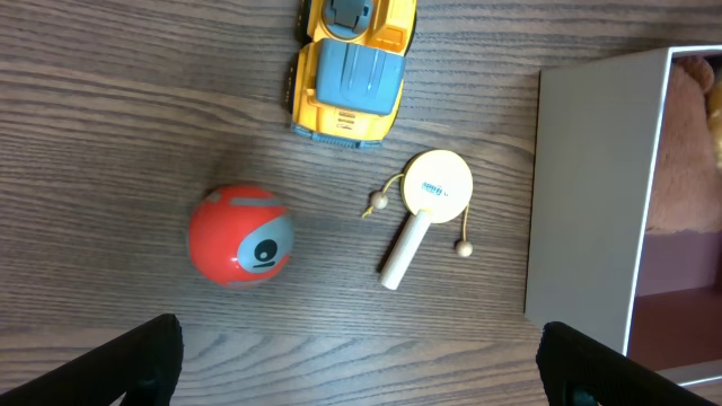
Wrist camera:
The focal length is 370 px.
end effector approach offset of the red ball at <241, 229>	9 centimeters
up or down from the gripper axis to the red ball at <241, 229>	Down
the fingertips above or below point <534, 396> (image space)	Above
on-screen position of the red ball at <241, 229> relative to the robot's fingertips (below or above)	Above
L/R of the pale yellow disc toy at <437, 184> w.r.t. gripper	Right
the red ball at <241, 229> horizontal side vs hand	Left
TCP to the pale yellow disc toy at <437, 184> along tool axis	16 centimeters
